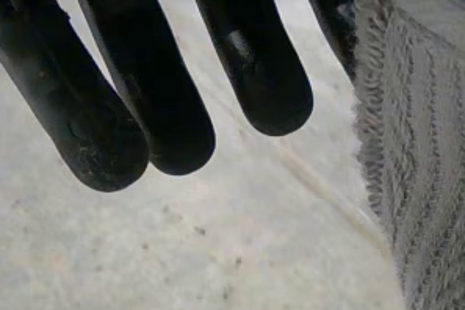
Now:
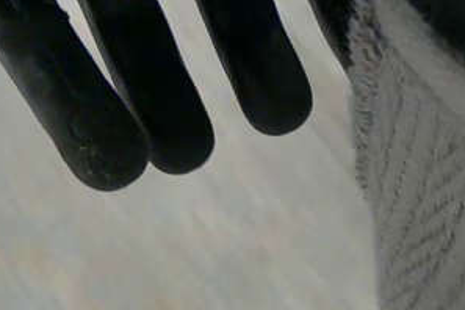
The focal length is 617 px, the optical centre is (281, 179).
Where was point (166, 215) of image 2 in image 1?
out of view
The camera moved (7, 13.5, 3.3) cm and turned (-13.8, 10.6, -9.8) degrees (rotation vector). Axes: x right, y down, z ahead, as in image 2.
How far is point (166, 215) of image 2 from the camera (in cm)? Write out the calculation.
In image 1: out of view, so can't triangulate
Depth ≈ 61.8 cm
